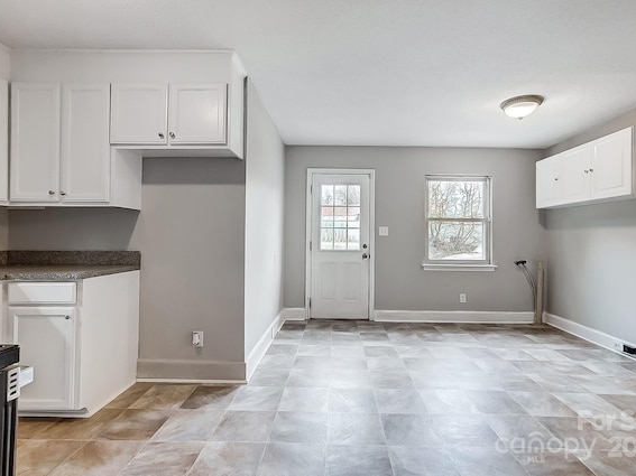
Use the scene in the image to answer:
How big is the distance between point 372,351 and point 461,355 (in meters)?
0.83

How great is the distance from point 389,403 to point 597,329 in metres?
2.93

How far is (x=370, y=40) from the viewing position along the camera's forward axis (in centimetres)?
240

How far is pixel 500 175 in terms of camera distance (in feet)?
16.4

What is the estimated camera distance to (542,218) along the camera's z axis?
16.4 ft

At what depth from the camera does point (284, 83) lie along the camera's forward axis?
3113 mm

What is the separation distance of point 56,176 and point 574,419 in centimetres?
368

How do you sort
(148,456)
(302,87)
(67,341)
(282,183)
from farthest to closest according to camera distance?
(282,183) > (302,87) > (67,341) > (148,456)

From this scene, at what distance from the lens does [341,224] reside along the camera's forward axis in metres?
5.12

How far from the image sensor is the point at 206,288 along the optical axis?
290 centimetres

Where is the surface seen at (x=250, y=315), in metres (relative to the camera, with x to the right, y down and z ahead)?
(-0.54, 0.63, 3.11)

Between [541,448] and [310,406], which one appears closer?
[541,448]

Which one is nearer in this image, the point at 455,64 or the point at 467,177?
the point at 455,64

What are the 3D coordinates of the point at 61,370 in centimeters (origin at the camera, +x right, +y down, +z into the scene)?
(-149, 77, 228)

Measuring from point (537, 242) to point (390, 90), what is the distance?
324cm

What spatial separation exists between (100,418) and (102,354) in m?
0.38

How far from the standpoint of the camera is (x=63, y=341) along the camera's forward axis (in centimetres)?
228

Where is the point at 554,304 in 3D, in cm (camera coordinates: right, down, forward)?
(305, 85, 476)

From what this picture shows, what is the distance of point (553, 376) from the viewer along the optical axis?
2949 mm

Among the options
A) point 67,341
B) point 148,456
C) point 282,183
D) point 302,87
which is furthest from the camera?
point 282,183

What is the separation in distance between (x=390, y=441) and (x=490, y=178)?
4061 mm

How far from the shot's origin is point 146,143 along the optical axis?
8.71 feet

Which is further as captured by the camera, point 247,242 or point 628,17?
point 247,242
